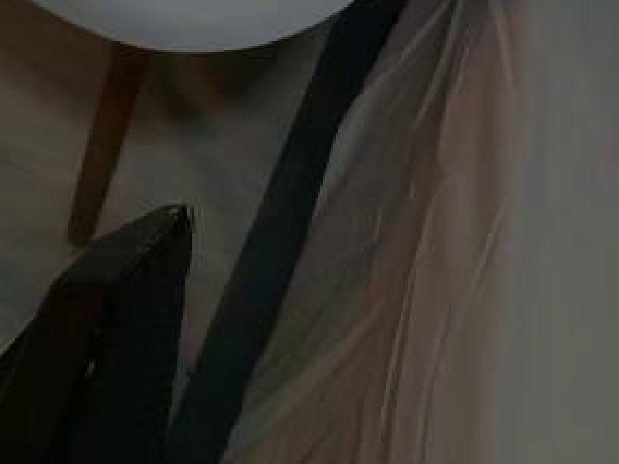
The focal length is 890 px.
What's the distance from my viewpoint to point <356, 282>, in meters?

0.521

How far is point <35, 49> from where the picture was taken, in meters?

0.836

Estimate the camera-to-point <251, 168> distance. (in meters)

0.892

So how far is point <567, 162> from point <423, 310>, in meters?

0.123

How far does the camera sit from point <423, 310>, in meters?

0.443

